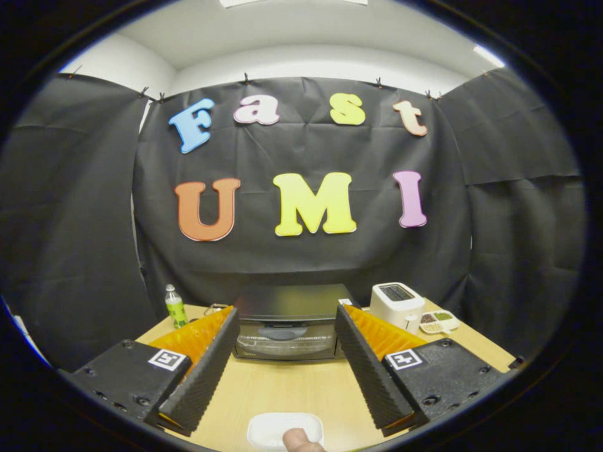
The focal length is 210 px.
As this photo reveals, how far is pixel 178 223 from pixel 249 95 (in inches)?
35.63

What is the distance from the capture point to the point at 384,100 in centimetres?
96.6

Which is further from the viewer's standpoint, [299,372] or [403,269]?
[403,269]

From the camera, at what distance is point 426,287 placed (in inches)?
33.26

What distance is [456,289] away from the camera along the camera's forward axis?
2.711 feet

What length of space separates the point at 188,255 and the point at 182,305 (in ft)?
1.02

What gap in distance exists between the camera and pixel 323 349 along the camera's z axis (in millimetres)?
407

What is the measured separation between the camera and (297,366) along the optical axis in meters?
0.42

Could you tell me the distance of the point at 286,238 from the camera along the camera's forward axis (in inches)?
33.09

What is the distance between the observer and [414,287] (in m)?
0.84

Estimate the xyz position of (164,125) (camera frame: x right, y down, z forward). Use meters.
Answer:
(-0.791, -0.702, 0.869)

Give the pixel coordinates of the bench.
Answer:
(290, 389)

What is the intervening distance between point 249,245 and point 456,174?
118.1 cm

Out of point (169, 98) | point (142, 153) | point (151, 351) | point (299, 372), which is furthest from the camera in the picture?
point (169, 98)

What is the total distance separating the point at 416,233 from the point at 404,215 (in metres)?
0.12

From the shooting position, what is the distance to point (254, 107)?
0.92 m

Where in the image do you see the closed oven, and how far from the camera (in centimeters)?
(287, 320), 39.8 centimeters

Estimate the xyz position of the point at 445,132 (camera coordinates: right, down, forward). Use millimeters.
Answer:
(899, -667, 901)

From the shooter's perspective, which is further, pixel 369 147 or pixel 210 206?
pixel 369 147

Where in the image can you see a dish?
[280, 428]
